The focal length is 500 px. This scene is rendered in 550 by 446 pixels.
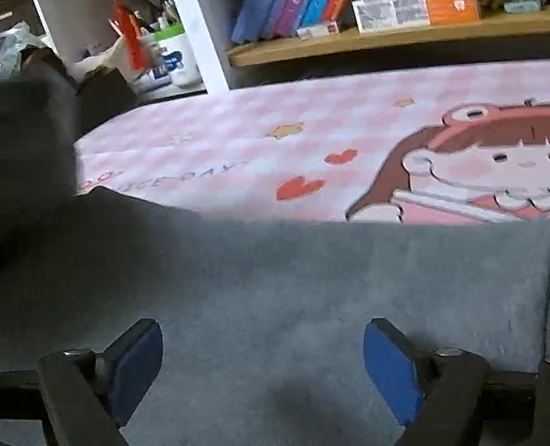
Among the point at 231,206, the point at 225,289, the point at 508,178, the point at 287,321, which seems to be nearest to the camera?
the point at 287,321

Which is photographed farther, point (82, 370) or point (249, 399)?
point (249, 399)

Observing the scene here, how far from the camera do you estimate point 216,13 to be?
0.66 m

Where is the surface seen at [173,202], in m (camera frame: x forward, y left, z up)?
(0.380, 0.078, 0.015)

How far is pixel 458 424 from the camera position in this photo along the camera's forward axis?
2.66 inches

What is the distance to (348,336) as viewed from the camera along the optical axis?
178 millimetres

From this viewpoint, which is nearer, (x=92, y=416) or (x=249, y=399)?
(x=92, y=416)

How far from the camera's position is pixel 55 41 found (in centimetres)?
86.9

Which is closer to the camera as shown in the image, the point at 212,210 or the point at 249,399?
the point at 249,399

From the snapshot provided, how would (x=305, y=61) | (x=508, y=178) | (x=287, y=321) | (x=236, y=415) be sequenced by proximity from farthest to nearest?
(x=305, y=61)
(x=508, y=178)
(x=287, y=321)
(x=236, y=415)

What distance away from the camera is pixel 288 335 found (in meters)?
0.19

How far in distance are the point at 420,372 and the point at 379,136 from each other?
310 mm

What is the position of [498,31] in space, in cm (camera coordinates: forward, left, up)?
(46.2, -23.6, 19.9)

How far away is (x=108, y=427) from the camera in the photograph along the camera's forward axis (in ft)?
0.22

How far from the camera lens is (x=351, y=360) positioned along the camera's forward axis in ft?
0.55

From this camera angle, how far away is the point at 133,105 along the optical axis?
804mm

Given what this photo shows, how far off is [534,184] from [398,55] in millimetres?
346

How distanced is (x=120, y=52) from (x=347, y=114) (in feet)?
1.81

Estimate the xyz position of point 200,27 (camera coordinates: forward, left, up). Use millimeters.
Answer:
(617, 97, 256)

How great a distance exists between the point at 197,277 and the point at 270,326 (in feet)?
0.16

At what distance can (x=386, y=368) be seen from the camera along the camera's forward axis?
108 millimetres

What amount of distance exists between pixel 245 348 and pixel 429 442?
136 mm

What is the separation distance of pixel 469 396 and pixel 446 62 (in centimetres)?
53.0
